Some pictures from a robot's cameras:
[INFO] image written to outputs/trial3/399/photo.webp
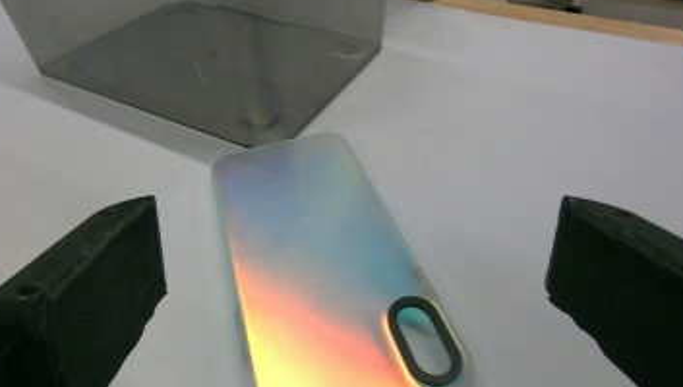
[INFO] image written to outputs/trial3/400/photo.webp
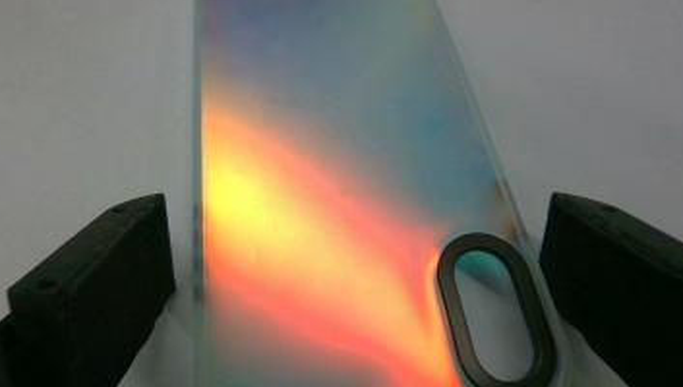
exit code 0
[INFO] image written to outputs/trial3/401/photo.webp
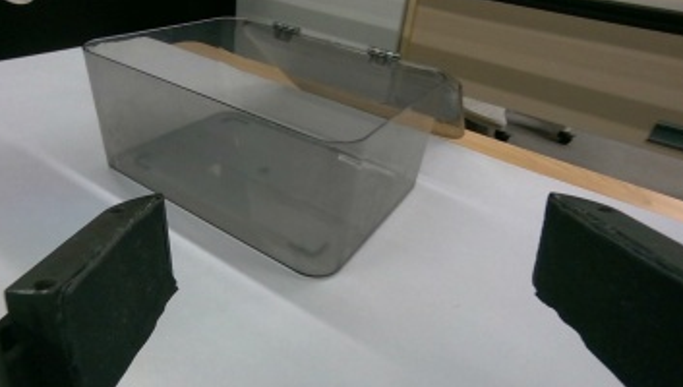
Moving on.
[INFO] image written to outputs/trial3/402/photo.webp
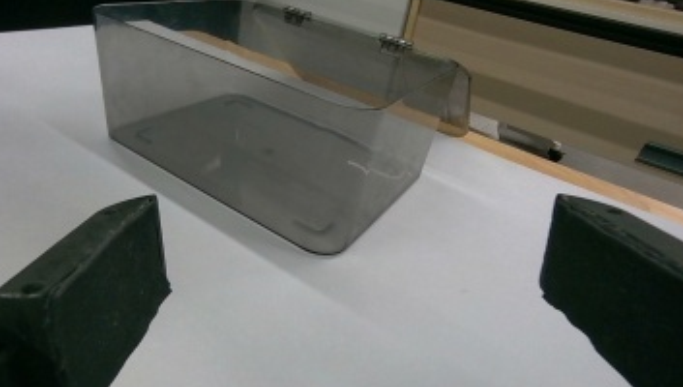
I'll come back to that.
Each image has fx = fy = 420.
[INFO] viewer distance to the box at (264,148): 24 centimetres
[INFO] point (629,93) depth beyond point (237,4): 82 centimetres
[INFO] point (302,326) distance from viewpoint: 21 centimetres
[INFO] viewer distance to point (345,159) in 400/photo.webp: 12 centimetres
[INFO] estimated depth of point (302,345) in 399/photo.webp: 16 centimetres
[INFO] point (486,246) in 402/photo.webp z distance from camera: 30 centimetres
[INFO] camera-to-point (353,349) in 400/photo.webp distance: 10 centimetres
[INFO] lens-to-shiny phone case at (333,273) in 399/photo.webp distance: 18 centimetres
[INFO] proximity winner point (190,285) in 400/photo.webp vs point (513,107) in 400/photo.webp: Point (190,285) in 400/photo.webp
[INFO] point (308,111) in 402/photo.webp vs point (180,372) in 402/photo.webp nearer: Point (180,372) in 402/photo.webp
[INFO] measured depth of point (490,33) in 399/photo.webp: 35 centimetres
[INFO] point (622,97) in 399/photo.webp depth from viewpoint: 28 centimetres
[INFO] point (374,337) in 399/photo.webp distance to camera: 16 centimetres
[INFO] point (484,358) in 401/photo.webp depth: 23 centimetres
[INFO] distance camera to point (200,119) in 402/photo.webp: 26 centimetres
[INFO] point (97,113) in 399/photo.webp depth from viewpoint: 26 centimetres
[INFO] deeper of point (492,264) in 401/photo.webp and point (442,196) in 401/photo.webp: Point (442,196) in 401/photo.webp
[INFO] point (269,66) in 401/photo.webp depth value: 42 centimetres
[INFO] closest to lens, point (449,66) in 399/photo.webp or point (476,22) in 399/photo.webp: Point (449,66) in 399/photo.webp
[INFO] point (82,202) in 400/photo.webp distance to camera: 11 centimetres
